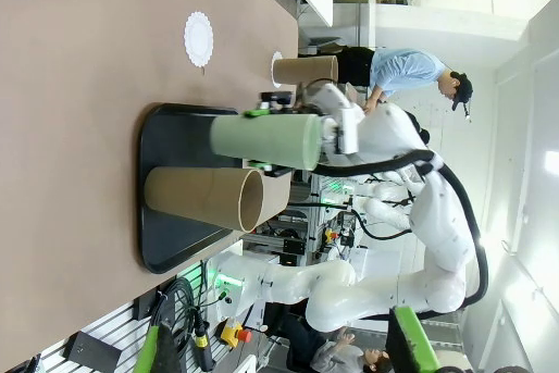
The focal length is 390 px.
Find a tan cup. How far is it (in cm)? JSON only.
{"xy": [218, 197], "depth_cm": 50.0}
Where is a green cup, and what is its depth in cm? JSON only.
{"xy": [285, 140], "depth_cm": 56.6}
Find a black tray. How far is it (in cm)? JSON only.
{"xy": [174, 135], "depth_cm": 61.0}
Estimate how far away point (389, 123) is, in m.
0.722
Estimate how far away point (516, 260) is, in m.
3.581
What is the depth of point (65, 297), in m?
0.436
